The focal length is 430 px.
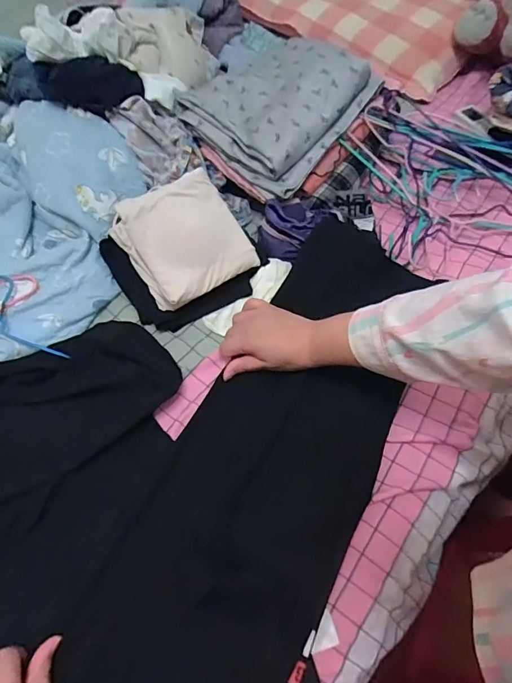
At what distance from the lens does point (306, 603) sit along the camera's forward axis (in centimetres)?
43.0

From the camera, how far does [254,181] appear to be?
0.693 meters

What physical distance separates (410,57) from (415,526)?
90.9 centimetres

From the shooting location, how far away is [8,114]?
70.8 centimetres

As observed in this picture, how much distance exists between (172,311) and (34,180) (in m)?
0.295

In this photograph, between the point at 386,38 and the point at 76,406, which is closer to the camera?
the point at 76,406

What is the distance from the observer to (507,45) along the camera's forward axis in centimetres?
79.1

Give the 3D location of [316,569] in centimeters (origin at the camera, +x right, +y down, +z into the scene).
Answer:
(6.2, 23.7, 45.0)

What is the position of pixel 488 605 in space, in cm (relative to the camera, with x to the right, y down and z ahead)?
(23.6, 26.8, 43.9)

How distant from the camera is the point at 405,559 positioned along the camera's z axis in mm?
464

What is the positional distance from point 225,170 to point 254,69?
18.6 cm

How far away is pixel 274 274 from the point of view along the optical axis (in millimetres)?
652

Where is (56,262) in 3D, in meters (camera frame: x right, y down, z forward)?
(-0.285, -0.113, 0.618)

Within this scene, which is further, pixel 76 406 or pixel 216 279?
pixel 216 279

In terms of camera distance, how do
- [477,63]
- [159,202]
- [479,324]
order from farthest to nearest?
[477,63] → [159,202] → [479,324]

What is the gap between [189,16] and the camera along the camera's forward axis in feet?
2.680

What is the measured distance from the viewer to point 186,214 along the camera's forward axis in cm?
62.2

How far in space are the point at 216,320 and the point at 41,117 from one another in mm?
411

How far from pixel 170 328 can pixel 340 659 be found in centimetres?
43.2

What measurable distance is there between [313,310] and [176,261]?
0.678ft

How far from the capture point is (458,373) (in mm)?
392

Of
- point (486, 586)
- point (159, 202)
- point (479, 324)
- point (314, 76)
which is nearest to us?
point (479, 324)

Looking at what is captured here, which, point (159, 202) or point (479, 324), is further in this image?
point (159, 202)
